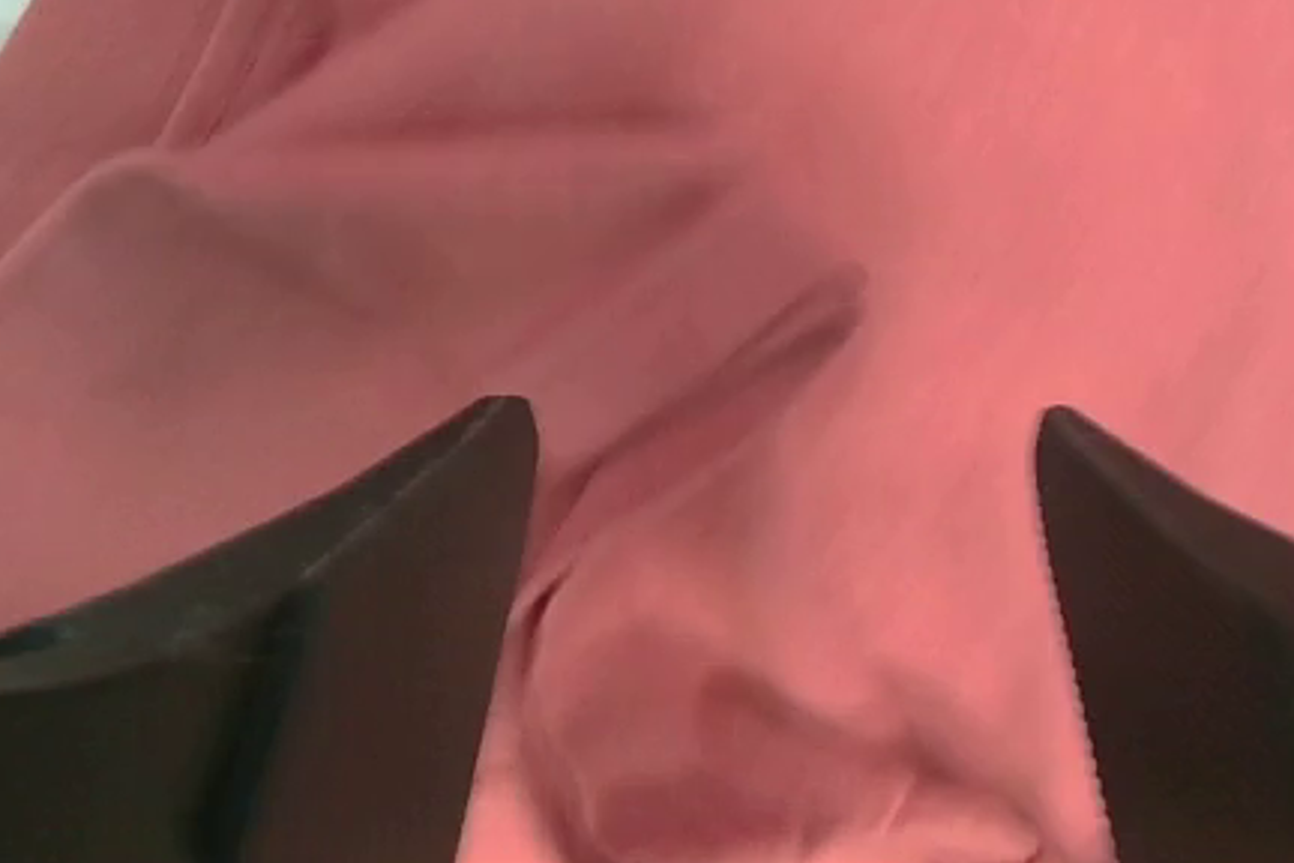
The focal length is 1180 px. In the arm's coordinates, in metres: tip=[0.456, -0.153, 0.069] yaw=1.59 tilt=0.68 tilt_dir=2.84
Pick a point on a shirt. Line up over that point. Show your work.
Shirt: at (750, 759)
Spot straight below the gripper: (702, 326)
Offset right in the image ~ 0.008 m
Offset up in the image ~ -0.087 m
Image right, in the arm's axes = (cos(yaw), sin(yaw)) = (cos(1.59), sin(1.59)) = (-0.019, 1.000)
Image up, in the arm's axes = (-sin(yaw), cos(yaw)) = (-1.000, -0.019)
Move = offset right * image right + offset up * image up = 0.008 * (-0.019, 1.000) + (-0.087) * (-1.000, -0.019) = (0.087, 0.010) m
New position = tip + move = (0.456, -0.153) + (0.087, 0.010) = (0.543, -0.143) m
Distance to move = sqrt(0.087**2 + 0.010**2) = 0.088 m
Already lined up (within 0.02 m)? 0.088 >= 0.02, so no
